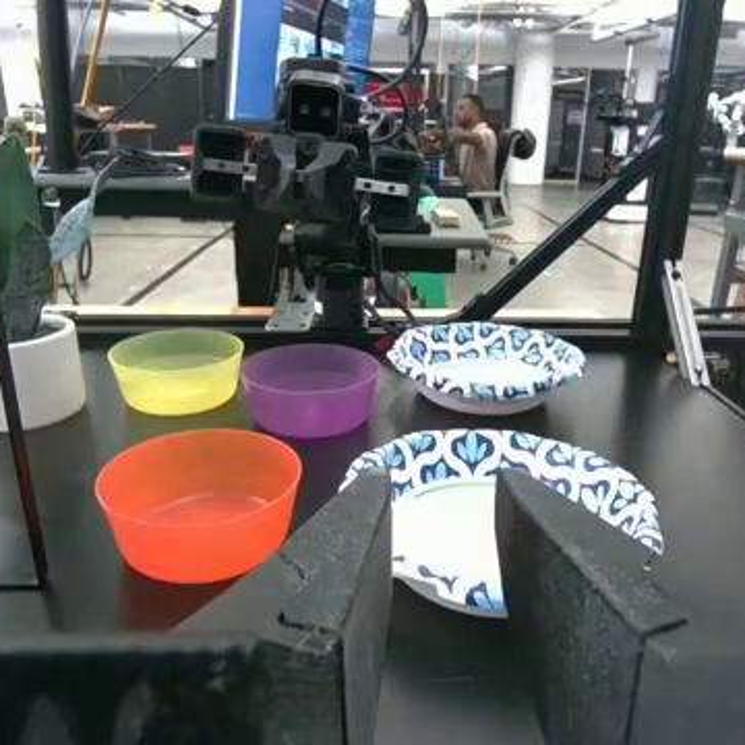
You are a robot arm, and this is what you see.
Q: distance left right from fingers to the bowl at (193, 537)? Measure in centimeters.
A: Left: 11.2 centimeters.
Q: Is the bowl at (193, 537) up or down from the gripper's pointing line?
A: Down.
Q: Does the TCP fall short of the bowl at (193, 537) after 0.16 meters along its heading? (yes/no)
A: Yes.
